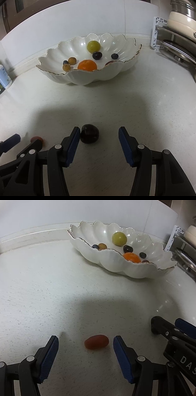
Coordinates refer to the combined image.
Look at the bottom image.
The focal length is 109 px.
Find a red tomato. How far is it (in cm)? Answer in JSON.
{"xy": [96, 341], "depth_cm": 12.6}
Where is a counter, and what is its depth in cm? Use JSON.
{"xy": [34, 298], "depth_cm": 17.0}
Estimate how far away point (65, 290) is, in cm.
18.4
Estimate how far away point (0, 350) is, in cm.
11.5
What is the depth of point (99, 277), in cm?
21.1
